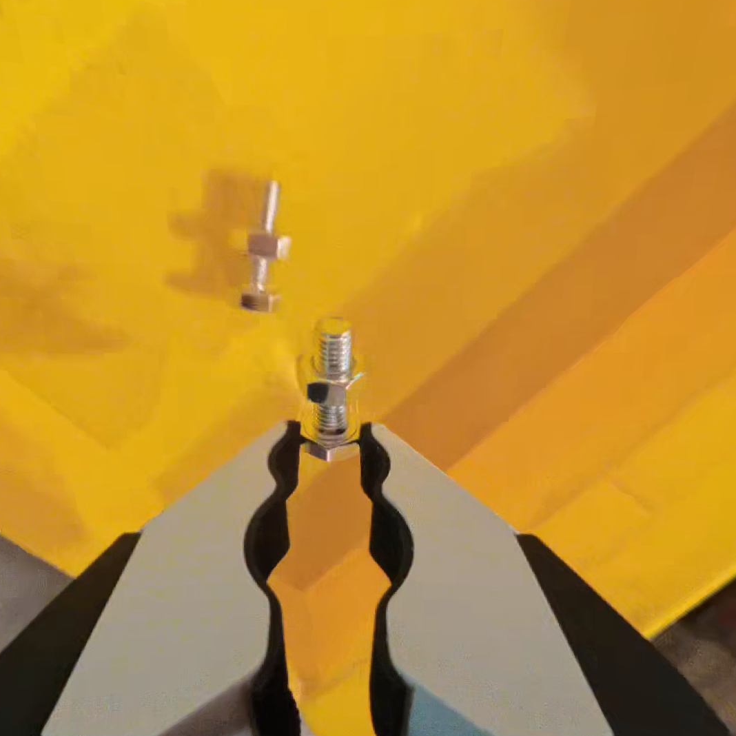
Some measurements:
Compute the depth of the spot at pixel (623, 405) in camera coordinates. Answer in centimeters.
About 21.2 centimeters

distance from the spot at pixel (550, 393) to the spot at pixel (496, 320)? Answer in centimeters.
About 4.0 centimeters

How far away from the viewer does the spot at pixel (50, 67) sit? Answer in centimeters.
About 15.0 centimeters

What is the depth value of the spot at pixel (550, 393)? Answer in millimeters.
About 236 millimeters

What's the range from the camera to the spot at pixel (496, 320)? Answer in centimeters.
About 22.4 centimeters

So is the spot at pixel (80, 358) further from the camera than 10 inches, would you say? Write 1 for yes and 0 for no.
0

